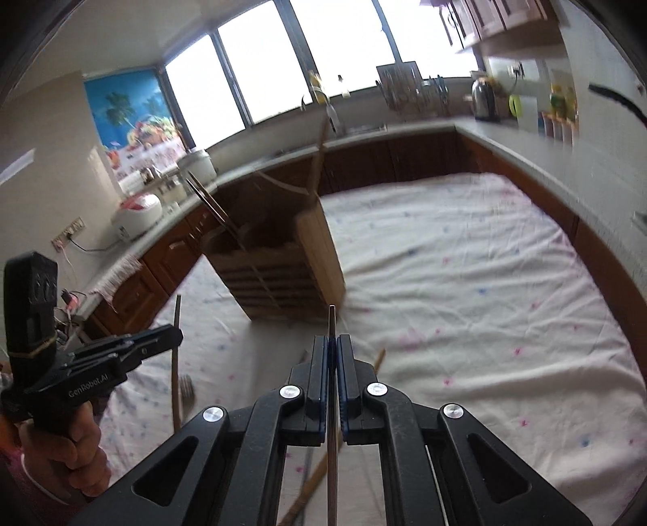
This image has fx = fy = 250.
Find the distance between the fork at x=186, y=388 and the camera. 11.0 inches
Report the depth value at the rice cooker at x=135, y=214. 40.0 inches
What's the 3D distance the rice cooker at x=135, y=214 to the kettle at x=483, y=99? 75.2 inches
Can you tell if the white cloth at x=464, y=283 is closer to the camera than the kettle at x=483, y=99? Yep
